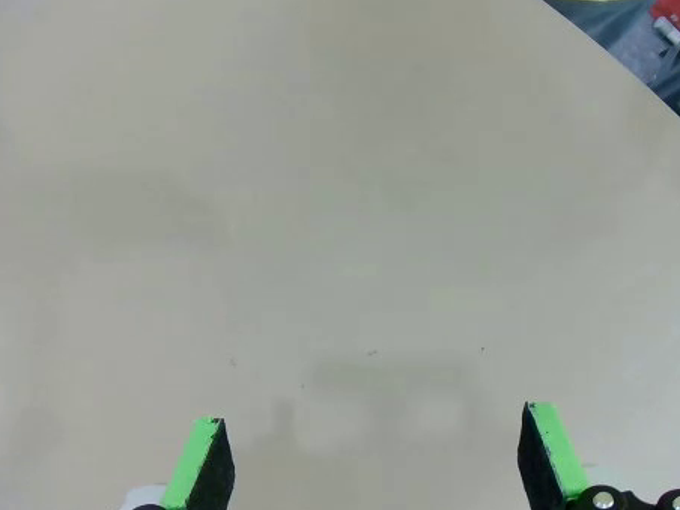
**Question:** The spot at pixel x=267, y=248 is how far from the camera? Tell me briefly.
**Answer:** The camera is separated from the spot at pixel x=267, y=248 by 24.3 cm.

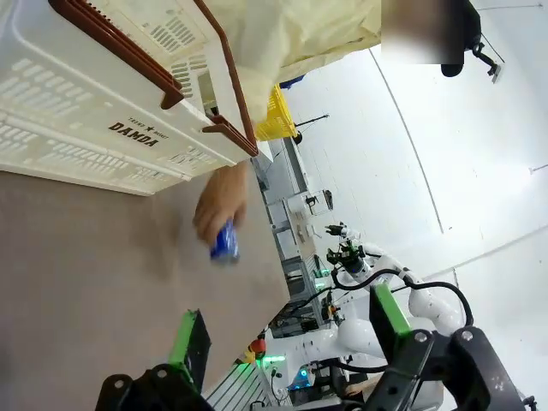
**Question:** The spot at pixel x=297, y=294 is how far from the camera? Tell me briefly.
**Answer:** The camera is separated from the spot at pixel x=297, y=294 by 300.8 cm.

